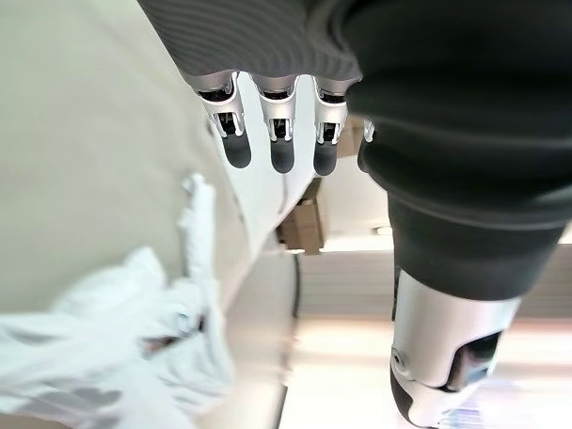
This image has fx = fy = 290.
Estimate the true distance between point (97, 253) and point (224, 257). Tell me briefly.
It comes to 25.1 cm.
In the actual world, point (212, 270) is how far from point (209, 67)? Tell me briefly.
About 42.3 cm, straight-line.
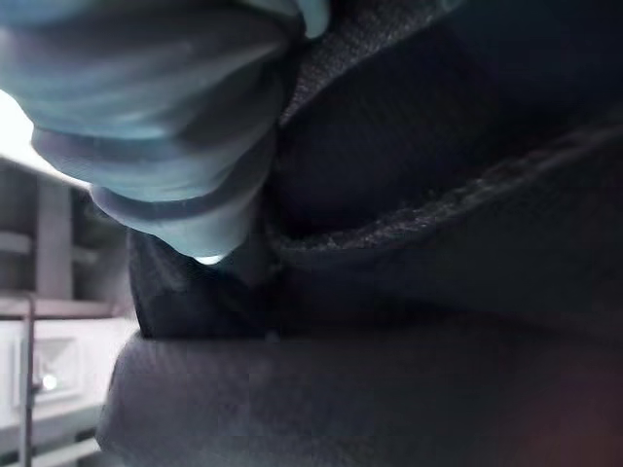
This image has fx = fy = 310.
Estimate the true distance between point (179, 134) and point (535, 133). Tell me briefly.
It comes to 7.3 cm.
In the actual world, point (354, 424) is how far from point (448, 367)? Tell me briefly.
About 2.6 cm, straight-line.
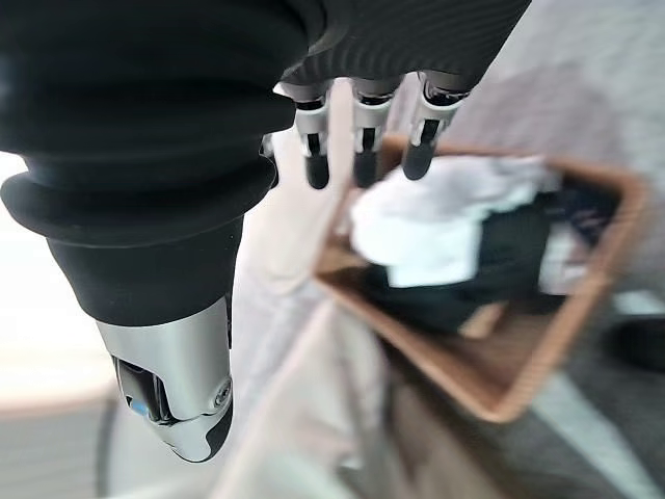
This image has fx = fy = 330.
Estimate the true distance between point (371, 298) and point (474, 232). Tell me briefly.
It comes to 21.9 cm.
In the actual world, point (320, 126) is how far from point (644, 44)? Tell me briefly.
About 66.1 cm, straight-line.
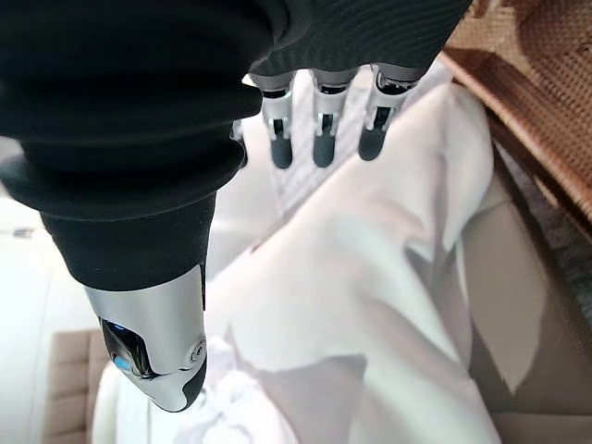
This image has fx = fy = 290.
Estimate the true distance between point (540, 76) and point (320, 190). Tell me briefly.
It comes to 32.3 cm.
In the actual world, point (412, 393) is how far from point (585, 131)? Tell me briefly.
About 36.9 cm, straight-line.
